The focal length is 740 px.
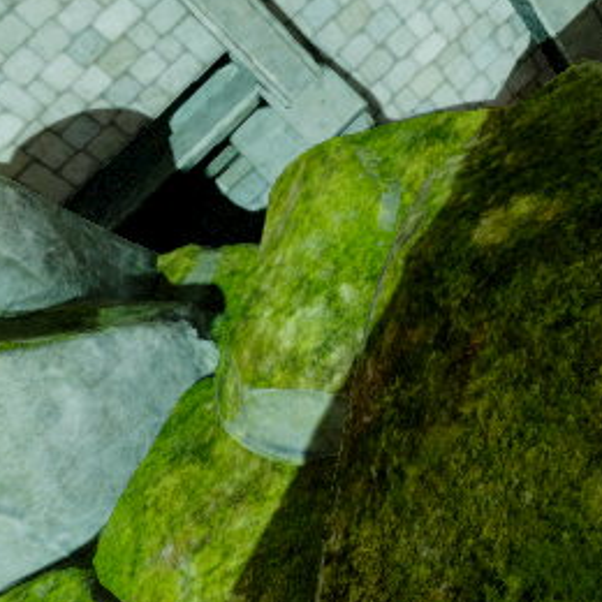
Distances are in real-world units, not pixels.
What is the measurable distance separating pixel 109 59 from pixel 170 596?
6441mm

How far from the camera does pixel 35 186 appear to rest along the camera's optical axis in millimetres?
9847

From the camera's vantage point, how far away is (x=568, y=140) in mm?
2751

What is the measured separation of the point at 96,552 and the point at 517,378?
4.31 m

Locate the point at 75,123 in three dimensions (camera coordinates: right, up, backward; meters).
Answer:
(-2.67, 2.21, -9.52)

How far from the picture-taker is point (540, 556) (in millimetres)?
1948

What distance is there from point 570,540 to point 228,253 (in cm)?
584

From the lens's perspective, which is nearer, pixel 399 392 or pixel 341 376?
pixel 399 392

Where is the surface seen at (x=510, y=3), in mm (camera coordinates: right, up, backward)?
(2750, 3917, -9075)

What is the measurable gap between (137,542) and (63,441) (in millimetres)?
871

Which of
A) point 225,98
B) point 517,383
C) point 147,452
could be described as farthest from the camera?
point 225,98

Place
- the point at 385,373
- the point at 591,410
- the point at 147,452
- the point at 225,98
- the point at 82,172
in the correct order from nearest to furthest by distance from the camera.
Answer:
the point at 591,410 → the point at 385,373 → the point at 147,452 → the point at 225,98 → the point at 82,172

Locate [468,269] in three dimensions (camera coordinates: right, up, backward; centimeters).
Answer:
(61, 12, -258)

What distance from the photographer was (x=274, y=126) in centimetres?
899

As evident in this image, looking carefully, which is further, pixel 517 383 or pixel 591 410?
pixel 517 383

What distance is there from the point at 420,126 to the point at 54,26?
18.2 feet

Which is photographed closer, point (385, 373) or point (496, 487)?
point (496, 487)

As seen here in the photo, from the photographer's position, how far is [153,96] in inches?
378

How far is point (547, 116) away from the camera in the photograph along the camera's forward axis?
10.1 feet

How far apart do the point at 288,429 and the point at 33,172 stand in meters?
6.26

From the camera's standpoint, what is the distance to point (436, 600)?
213 centimetres

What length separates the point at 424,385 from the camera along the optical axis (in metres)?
2.53

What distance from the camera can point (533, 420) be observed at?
2129 mm
